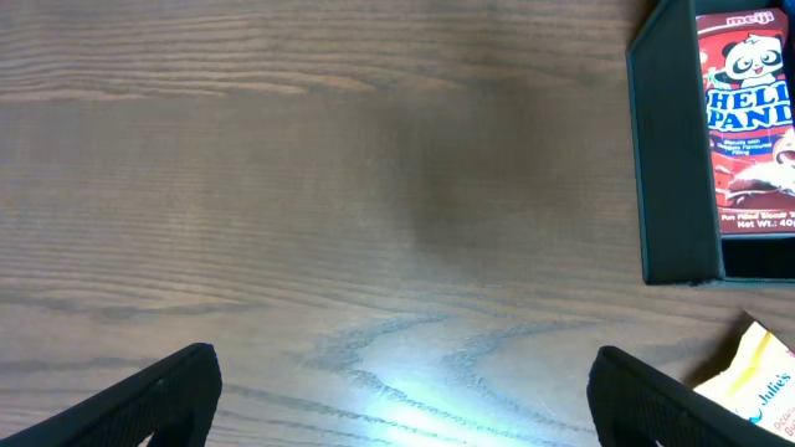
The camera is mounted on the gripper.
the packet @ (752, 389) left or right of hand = right
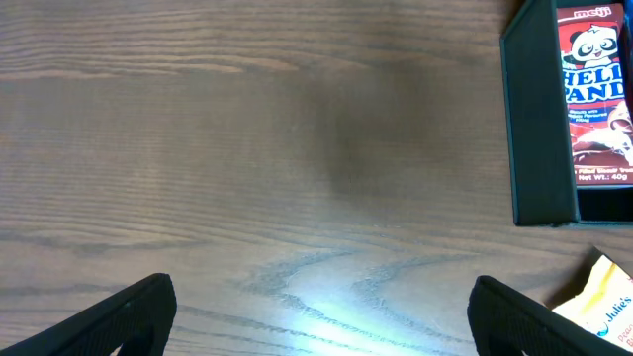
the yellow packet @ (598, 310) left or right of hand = right
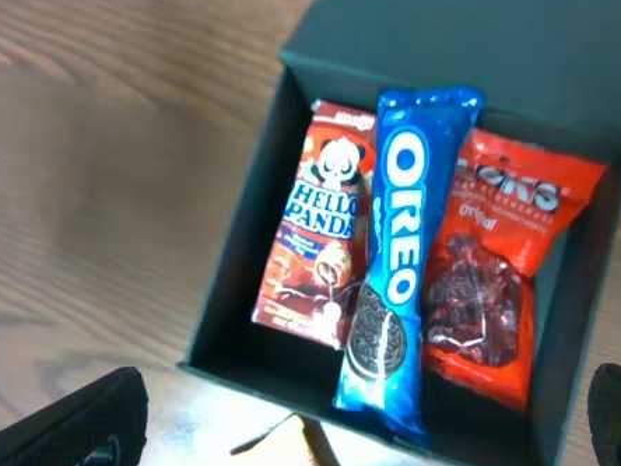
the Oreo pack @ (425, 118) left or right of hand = right
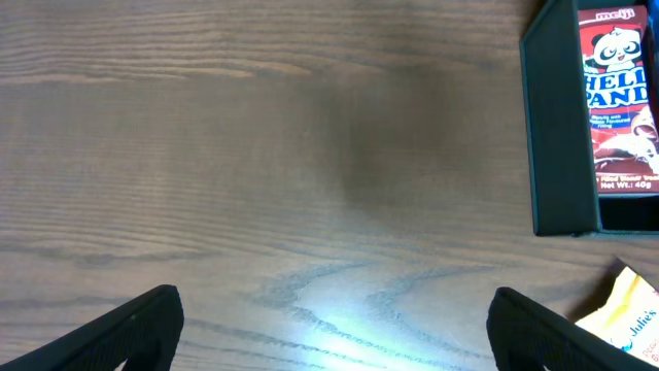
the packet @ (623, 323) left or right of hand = right
